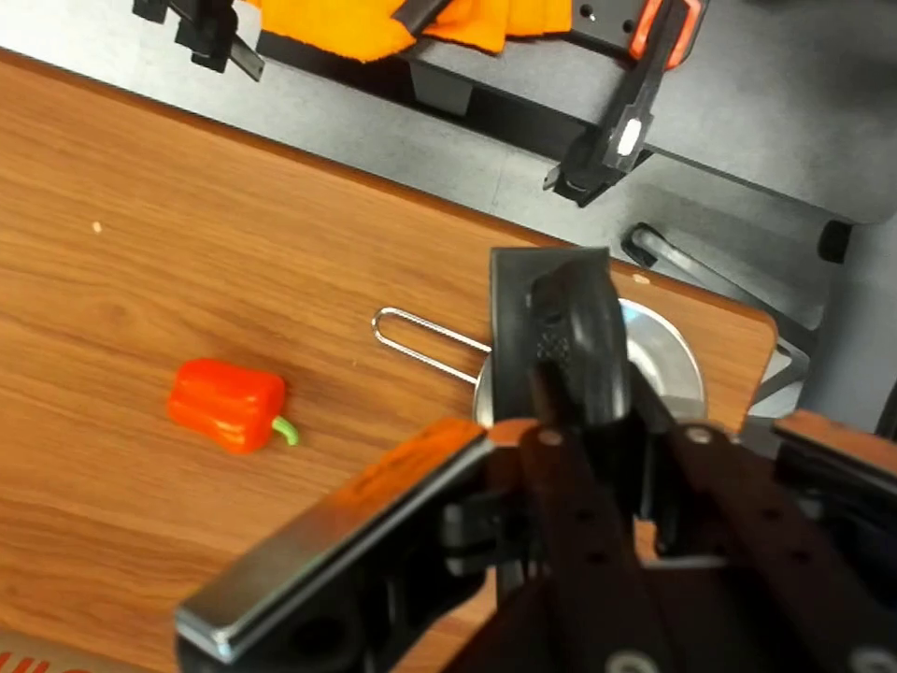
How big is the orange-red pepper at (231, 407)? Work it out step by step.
Physical span ≈ 6.5 cm
Edge pixels: (171, 392), (287, 422)
Apparent span = sqrt((287 - 171)^2 + (422 - 392)^2) = 120 px
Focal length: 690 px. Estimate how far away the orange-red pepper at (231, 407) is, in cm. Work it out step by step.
Depth = focal length * physical span / apparent span = 690 * 6.5 / 120 = 37.4 cm
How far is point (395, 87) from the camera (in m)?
1.06
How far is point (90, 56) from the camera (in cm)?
106.1
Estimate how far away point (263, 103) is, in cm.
108.2
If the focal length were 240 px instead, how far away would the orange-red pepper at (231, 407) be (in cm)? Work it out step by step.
Depth = focal length * physical span / apparent span = 240 * 6.5 / 120 = 13.0 cm
